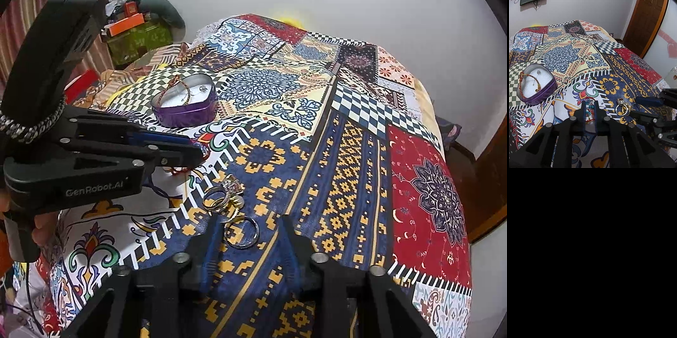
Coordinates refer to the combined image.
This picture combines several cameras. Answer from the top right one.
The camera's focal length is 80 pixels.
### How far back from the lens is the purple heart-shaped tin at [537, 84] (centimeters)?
Estimated at 14.4 centimeters.

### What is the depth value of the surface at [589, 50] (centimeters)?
Roughly 21.7 centimeters.

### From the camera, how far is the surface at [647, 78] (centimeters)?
Estimated at 20.1 centimeters.

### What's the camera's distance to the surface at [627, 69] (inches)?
Approximately 8.6 inches.

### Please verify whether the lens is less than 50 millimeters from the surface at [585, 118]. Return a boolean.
false

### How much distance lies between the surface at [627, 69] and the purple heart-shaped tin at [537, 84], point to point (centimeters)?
Straight line: 24.1 centimeters.

